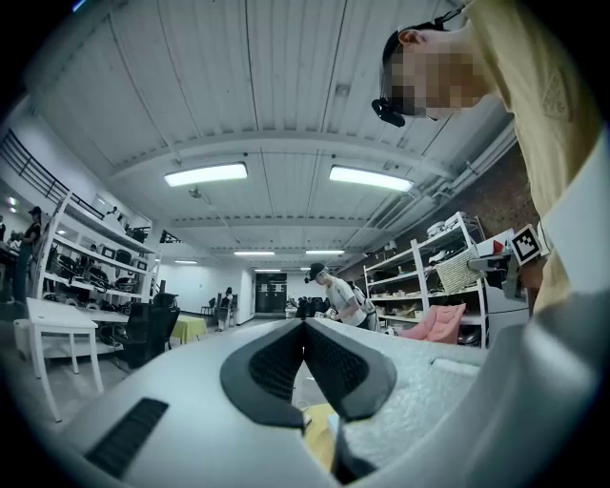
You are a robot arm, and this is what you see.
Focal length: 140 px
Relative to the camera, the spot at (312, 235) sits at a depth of 455 centimetres.
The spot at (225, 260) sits 554 centimetres from the camera.
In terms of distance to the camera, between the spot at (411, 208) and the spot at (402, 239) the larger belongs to the spot at (402, 239).
